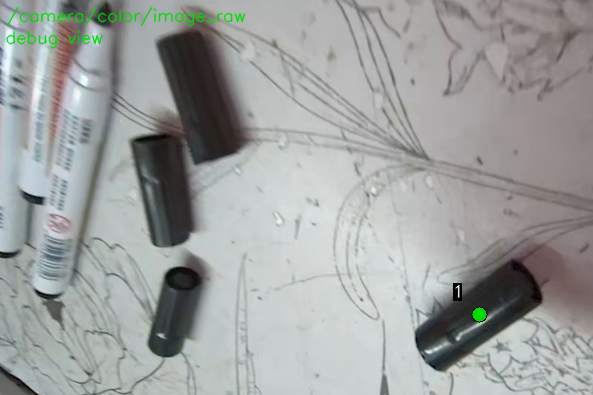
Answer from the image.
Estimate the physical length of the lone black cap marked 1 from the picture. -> That's around 3.6 centimetres.
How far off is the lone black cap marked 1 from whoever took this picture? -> It's roughly 11.9 centimetres from the lens.
